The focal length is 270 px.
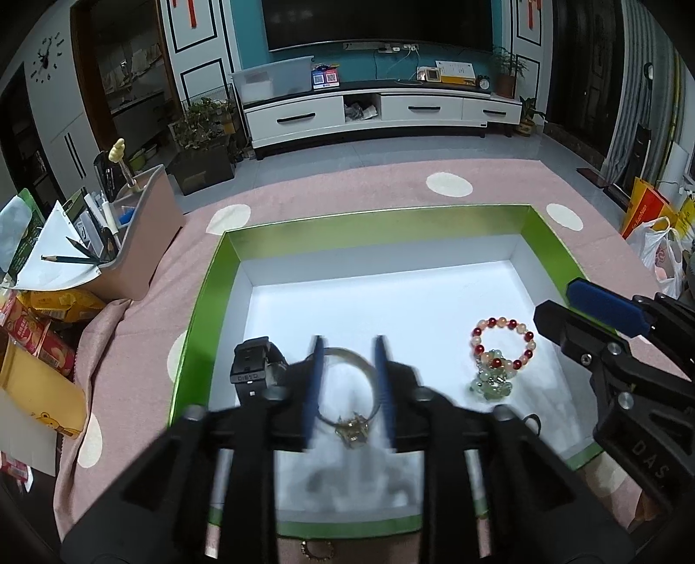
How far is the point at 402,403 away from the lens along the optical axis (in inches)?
3.05

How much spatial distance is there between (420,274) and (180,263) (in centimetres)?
28.7

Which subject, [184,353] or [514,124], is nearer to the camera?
[184,353]

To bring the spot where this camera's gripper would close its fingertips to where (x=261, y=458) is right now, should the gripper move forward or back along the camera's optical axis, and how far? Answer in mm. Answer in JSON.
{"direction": "back", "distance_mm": 80}

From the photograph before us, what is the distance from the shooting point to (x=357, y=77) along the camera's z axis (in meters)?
1.52

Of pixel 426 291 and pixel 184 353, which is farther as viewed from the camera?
pixel 426 291

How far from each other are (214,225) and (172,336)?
0.577 ft

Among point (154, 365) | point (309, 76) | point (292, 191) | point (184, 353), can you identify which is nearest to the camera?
point (184, 353)

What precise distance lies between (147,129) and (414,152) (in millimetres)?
3069

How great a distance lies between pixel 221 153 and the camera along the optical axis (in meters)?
1.33

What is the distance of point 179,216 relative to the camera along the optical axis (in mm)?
348

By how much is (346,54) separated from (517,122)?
1.43 metres

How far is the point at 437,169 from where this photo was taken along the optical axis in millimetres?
393

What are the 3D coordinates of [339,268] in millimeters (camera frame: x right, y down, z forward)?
(-7, -6, 242)

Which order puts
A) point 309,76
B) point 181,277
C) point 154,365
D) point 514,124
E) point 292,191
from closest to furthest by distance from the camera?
1. point 154,365
2. point 181,277
3. point 292,191
4. point 309,76
5. point 514,124

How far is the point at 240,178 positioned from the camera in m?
1.45

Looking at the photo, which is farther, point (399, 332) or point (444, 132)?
point (444, 132)

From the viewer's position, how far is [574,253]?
251 mm

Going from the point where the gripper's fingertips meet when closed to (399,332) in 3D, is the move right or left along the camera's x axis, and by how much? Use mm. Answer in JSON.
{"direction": "right", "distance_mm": 42}

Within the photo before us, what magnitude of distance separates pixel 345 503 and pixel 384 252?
20.1 centimetres

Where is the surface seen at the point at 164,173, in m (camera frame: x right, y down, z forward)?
(-0.263, -0.146, 0.299)

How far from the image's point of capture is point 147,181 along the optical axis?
0.29 m

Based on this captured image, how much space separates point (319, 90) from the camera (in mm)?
1342

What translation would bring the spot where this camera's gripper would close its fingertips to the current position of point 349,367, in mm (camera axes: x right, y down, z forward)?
(1, 36, 63)

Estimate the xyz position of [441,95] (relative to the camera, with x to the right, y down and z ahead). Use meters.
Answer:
(0.626, -1.197, 1.410)

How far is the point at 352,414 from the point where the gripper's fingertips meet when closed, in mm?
65

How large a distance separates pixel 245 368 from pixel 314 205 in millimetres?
249
